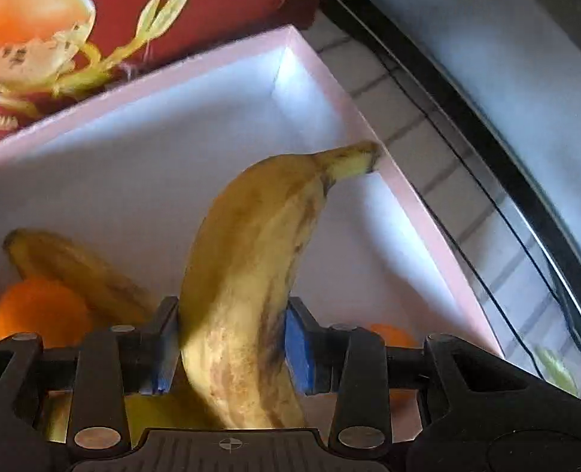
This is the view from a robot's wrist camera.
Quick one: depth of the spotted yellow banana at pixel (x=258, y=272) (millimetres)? 116 mm, roughly.
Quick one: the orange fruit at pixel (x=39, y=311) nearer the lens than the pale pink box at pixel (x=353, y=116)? Yes
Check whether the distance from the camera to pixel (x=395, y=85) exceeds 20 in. No
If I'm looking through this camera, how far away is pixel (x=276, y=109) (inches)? The depth is 10.1 in.
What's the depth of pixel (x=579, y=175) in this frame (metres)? Estimated at 0.213 m.
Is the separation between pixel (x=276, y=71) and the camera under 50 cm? Yes
